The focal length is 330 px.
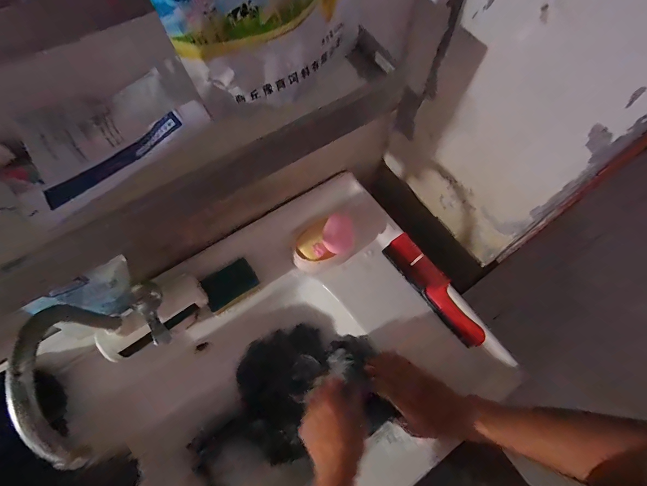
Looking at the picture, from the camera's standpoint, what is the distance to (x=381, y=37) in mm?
474

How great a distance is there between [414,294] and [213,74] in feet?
1.47

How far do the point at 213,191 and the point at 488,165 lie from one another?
0.41 meters

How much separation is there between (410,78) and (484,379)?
466 mm

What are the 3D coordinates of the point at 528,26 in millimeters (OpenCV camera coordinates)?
(200, -211, 319)

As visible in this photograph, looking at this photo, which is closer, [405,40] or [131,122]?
[131,122]

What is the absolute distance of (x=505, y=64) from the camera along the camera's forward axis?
36.2 cm

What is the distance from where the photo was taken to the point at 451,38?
398mm

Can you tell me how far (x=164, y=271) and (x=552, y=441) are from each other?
53.8 centimetres

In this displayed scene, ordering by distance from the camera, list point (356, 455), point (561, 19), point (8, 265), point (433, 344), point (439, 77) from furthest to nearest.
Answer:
point (433, 344) → point (439, 77) → point (356, 455) → point (561, 19) → point (8, 265)

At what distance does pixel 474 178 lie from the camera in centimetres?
49.8

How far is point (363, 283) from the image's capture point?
1.893 ft

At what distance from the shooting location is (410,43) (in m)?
0.45

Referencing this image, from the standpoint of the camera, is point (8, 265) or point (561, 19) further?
point (561, 19)

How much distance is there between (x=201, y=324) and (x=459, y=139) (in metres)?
0.51

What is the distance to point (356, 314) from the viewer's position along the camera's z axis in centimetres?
55.7

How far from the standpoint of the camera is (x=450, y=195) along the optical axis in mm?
561

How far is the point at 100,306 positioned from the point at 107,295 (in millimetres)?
16

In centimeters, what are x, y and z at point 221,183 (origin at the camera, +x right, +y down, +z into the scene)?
(-15.7, -9.2, 50.5)

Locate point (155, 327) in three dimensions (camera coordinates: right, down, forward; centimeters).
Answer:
(-21.0, 10.5, 40.8)

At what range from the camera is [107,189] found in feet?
0.91

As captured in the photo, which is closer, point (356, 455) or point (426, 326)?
point (356, 455)

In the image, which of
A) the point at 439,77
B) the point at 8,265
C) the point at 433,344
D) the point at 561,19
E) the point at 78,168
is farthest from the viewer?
the point at 433,344
